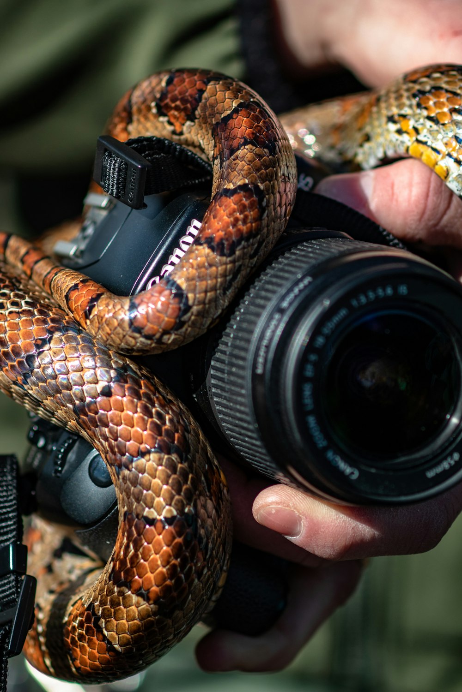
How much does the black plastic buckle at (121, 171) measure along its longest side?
about 21 mm
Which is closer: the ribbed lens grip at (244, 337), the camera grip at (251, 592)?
the ribbed lens grip
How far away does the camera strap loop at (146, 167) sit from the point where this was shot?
about 214 mm
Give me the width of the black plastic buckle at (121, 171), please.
about 14 mm
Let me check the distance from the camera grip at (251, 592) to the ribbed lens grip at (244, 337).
about 90 mm
